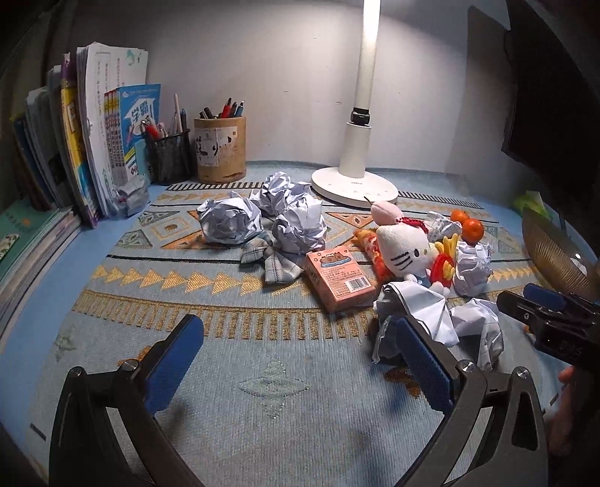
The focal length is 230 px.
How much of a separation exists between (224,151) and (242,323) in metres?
0.305

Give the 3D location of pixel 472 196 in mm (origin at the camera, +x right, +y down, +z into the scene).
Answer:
(470, -143, 476)

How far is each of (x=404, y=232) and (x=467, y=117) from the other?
19.65 inches

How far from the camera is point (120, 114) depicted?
23.9 centimetres

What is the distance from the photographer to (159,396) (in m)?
0.061

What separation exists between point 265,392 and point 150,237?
0.776 feet

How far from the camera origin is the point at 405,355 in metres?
0.095

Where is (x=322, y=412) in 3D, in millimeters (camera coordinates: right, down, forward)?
(16, 104, 121)

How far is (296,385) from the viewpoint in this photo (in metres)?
0.136

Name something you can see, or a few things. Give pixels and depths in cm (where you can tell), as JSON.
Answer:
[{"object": "dark monitor", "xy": [551, 94]}, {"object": "pink box", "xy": [339, 279], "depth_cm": 19.0}, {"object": "cat plush", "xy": [403, 250], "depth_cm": 17.5}, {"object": "plaid cloth", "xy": [272, 260], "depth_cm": 21.1}, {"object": "patterned mat", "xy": [233, 393], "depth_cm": 12.7}, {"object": "paper ball", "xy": [416, 304], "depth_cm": 12.9}]

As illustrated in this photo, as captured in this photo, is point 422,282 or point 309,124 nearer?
point 422,282

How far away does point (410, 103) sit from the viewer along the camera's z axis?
0.383 m

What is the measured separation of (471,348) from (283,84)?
0.503 m

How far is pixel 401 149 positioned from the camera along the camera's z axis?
1.475 feet

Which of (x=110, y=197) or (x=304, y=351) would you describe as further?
(x=110, y=197)

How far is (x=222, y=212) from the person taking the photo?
0.741ft

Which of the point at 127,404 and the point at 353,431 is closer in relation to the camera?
the point at 127,404

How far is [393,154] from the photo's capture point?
45.8 cm
